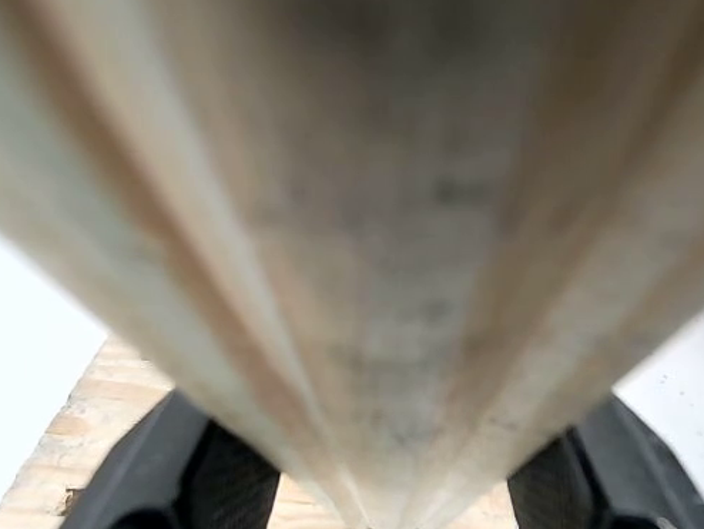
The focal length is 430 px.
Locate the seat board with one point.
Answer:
(47, 506)

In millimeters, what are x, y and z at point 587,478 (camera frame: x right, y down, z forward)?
(31, 29, 55)

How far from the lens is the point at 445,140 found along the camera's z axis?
0.136 feet

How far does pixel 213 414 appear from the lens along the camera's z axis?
0.217 feet

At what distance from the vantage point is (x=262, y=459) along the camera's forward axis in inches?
2.94

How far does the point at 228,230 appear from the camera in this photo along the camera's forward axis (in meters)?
0.050

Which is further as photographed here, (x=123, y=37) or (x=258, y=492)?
(x=258, y=492)

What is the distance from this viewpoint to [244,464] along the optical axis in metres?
0.070

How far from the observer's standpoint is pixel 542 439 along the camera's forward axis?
0.065m

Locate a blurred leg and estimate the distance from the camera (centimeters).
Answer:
[384,216], 4.6 centimeters

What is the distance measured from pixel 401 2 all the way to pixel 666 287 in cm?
4.3

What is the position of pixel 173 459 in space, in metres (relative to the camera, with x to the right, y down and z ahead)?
(-0.024, 0.026, 0.059)

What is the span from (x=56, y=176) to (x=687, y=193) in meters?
0.066

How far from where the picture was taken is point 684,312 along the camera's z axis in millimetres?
51

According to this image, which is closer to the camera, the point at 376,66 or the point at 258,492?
the point at 376,66

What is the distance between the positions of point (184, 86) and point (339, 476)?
65 mm

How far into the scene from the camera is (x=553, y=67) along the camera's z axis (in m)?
0.038

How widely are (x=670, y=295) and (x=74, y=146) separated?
2.69 inches
